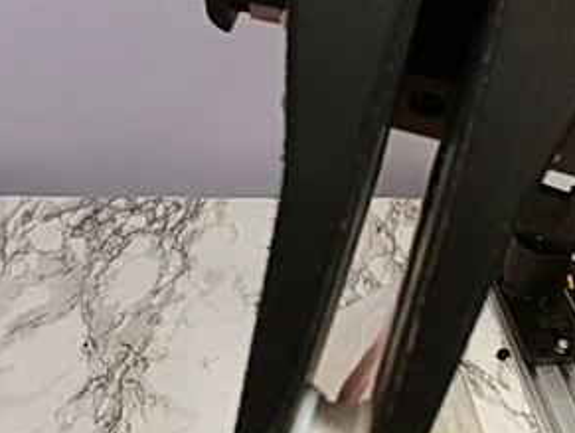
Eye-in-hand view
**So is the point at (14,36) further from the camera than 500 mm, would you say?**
yes

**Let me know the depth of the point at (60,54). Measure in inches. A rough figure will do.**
27 in

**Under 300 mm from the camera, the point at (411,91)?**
yes

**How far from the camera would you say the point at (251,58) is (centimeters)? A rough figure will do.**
70 cm

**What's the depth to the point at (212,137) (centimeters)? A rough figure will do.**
75 cm

